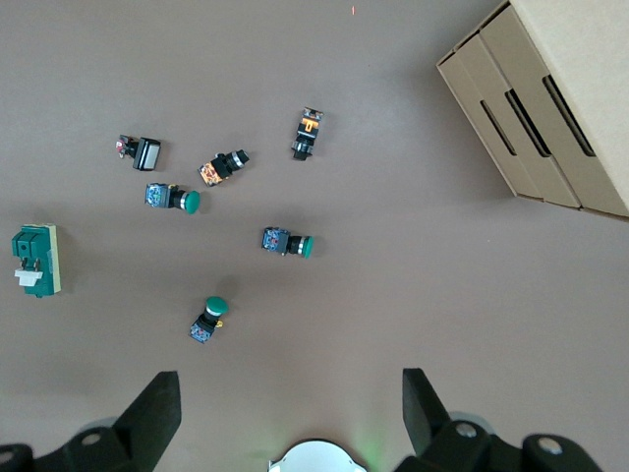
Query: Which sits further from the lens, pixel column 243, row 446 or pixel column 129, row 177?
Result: pixel column 243, row 446
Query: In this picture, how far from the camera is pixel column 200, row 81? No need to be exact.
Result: 59 cm
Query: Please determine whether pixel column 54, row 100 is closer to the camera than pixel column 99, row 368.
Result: yes
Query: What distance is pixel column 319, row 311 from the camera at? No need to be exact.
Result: 66 cm
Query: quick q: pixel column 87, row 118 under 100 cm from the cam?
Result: yes
